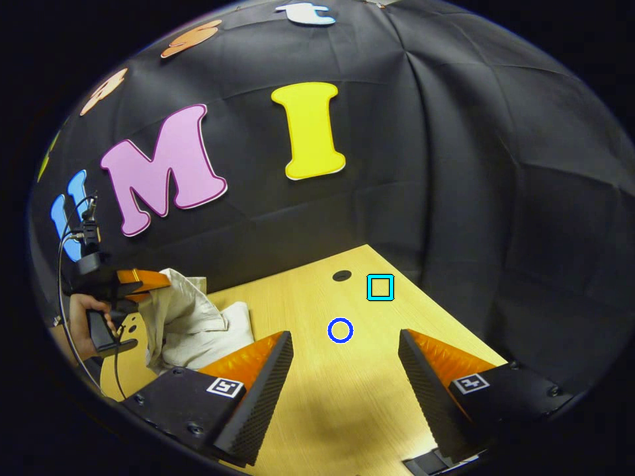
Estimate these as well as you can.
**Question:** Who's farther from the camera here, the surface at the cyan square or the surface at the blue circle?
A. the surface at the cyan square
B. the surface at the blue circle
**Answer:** A. the surface at the cyan square

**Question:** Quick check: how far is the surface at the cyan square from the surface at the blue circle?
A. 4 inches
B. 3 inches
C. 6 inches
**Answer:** C. 6 inches

